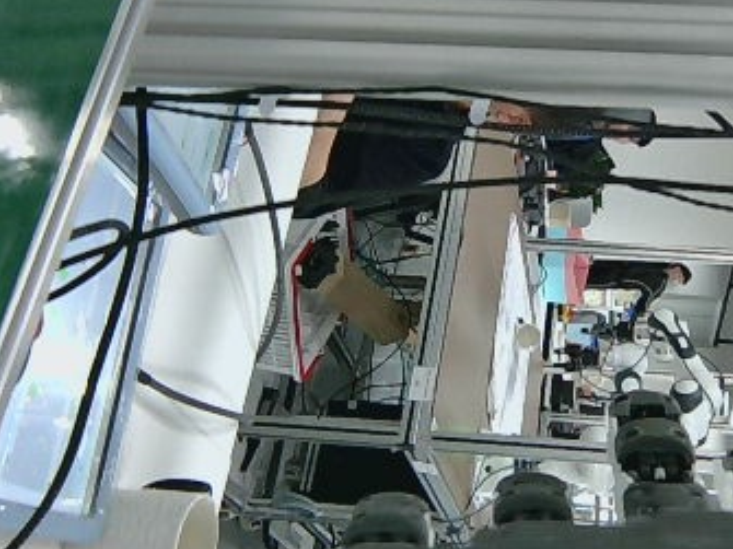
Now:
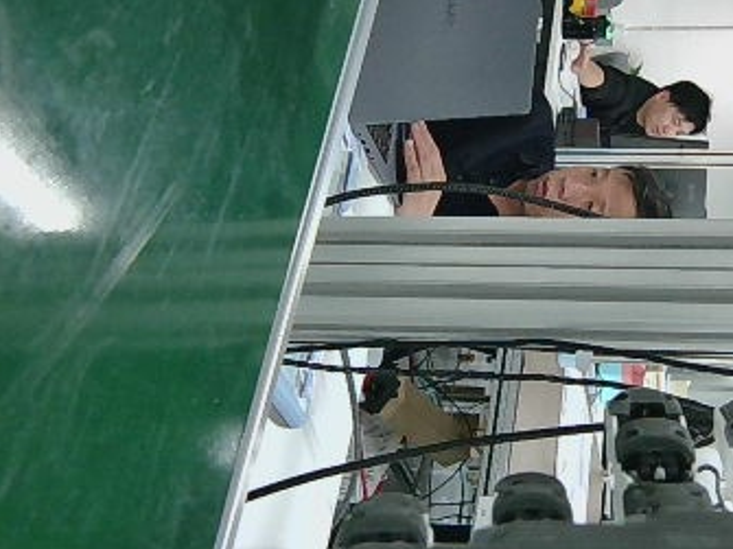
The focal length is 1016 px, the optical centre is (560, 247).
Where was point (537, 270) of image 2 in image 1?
[433, 15]
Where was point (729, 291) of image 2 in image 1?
[625, 40]
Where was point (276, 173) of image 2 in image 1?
out of view
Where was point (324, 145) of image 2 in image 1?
out of view
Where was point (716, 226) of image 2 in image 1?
out of view
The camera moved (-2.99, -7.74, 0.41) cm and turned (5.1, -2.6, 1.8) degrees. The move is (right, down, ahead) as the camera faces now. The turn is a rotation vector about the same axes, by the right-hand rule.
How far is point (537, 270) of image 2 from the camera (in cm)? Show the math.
Match in image 1: (433, 15)
Lens distortion: small
Without the rotation = (433, 15) rotated by (-5.1, 2.6, -1.8) degrees = (476, 113)
Shift in y = 113 - 270 = -157 px
Pixels from centre = 113 - 247 = -134 px
Depth = (focal length * move down - pixels from centre * move ahead) / shift = (1016 * (-7.74) - (-134) * 0.41) / (-157) = (-7863.84 - (-54.94)) / (-157) = -7808.9 / (-157) = 49.7 cm
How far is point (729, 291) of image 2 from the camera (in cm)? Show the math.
Match in image 1: (625, 40)
Lens distortion: small
Without the rotation = (625, 40) rotated by (-5.1, 2.6, -1.8) degrees = (665, 130)
Shift in y = 130 - 291 = -161 px
Pixels from centre = 130 - 247 = -117 px
Depth = (focal length * move down - pixels from centre * move ahead) / shift = (1016 * (-7.74) - (-117) * 0.41) / (-161) = (-7863.84 - (-47.97)) / (-161) = -7815.87 / (-161) = 48.5 cm
